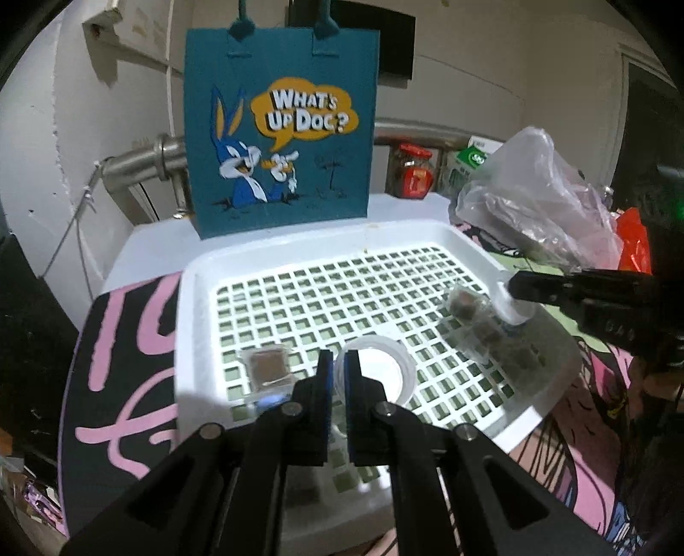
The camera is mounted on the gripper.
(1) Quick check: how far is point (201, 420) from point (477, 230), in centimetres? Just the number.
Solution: 44.0
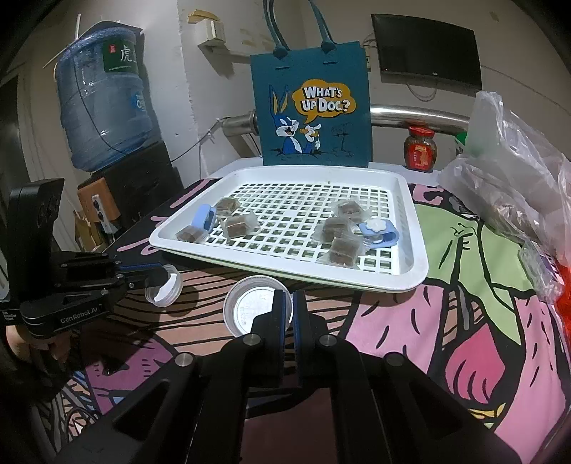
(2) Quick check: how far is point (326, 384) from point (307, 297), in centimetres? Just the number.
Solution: 13.0
